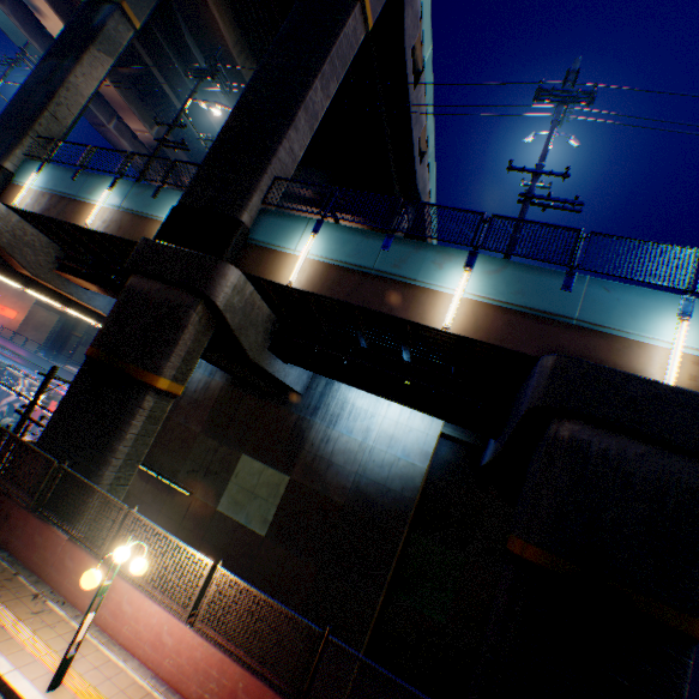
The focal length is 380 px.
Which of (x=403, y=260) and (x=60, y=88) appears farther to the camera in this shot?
(x=60, y=88)

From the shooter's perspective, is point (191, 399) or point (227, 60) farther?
point (227, 60)

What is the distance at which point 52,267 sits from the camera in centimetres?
2001

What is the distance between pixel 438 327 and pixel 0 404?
51.2 meters

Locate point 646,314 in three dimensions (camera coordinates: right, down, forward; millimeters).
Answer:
(7230, -837, 9631)

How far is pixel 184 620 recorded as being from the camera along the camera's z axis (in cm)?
730

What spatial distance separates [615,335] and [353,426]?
12.3m

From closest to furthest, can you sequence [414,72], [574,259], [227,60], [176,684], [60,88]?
[176,684], [574,259], [60,88], [414,72], [227,60]

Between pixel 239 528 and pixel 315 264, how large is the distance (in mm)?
14013

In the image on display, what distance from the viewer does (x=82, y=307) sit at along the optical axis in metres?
23.5

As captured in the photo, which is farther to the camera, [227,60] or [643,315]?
[227,60]

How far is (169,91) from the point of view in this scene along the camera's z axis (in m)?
29.6

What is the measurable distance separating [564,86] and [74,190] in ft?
64.4

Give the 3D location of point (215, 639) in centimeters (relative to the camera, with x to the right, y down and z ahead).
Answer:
(-255, 550, 710)

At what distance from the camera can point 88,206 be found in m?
16.0

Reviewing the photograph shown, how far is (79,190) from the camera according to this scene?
16.5 m

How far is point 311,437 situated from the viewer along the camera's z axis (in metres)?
19.6

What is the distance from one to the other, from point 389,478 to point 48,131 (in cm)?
2393

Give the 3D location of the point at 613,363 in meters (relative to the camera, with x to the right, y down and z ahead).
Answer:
(6.32, 0.36, 9.45)

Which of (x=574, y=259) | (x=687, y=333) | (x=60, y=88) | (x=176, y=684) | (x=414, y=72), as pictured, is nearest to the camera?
(x=176, y=684)

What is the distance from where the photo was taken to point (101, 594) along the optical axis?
6.31 meters

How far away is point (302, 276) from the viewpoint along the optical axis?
40.5 ft

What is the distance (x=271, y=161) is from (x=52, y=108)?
14.0m
